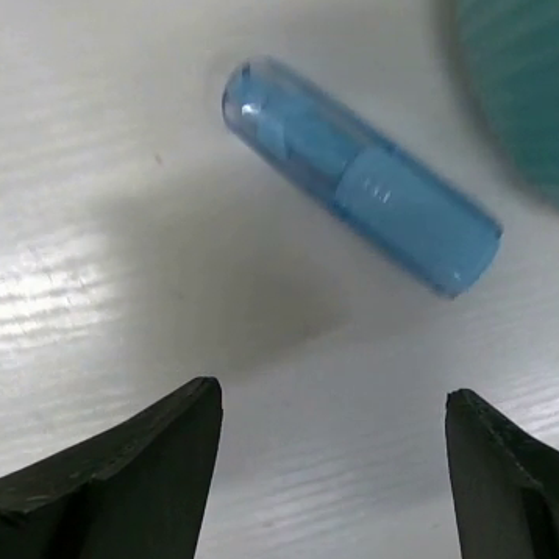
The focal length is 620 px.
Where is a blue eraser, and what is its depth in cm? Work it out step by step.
Location: (380, 189)
Edges: (229, 81), (485, 268)
Size in pixels = sqrt((485 - 229)**2 + (268 - 81)**2) = 317 px
True size ~ 8.5 cm
Distance = focal length * true size / size in pixels = 620 * 8.5 / 317 = 16.6 cm
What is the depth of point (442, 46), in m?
0.173
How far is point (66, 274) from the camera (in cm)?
16.5
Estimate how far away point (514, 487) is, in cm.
8.3
